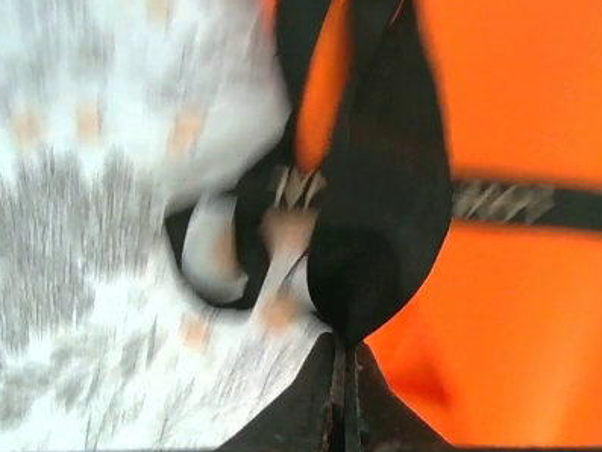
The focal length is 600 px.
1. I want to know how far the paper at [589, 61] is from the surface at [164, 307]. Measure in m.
Estimated: 0.239 m.
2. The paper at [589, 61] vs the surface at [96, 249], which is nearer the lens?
The paper at [589, 61] is the nearer one.
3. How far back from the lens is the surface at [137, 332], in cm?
About 31.4 cm from the camera.
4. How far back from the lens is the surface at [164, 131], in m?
Looks like 0.311 m.
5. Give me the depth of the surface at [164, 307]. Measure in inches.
It's roughly 12.4 in from the lens.
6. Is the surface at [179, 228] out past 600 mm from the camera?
No.
